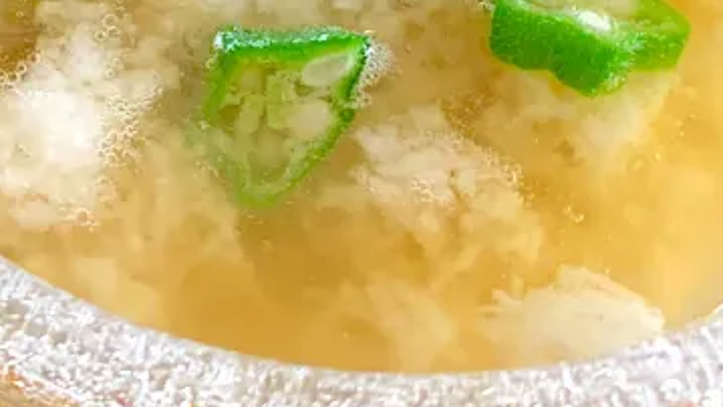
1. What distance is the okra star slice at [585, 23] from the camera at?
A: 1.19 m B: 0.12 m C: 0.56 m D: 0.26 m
D
